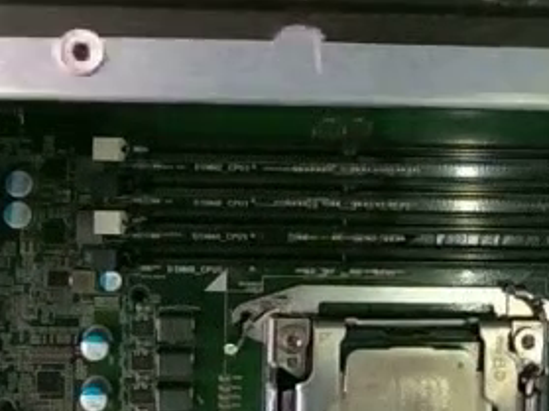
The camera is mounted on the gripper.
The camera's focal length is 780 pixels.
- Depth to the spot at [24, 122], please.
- 8.7 in
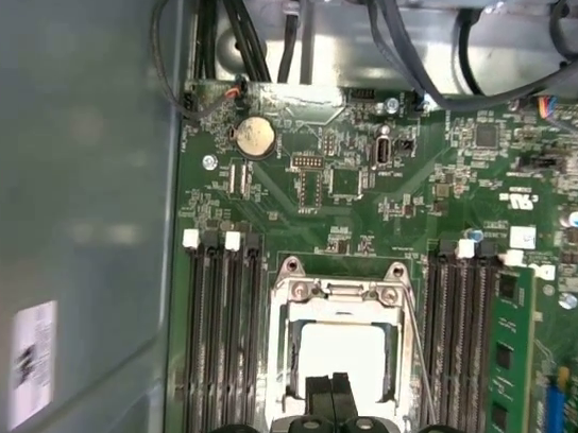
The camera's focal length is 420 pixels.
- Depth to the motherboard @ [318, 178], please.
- 8.8 in
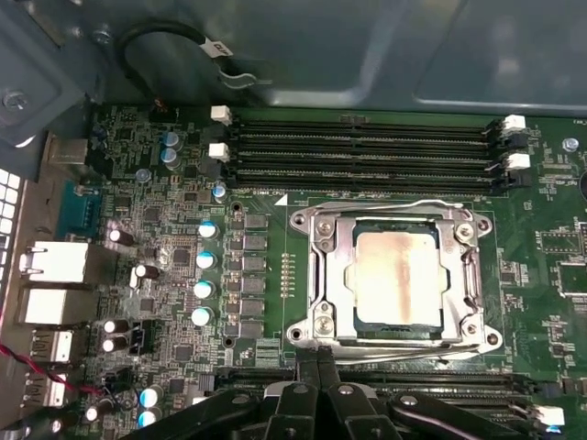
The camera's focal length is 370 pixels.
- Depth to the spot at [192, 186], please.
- 7.3 in
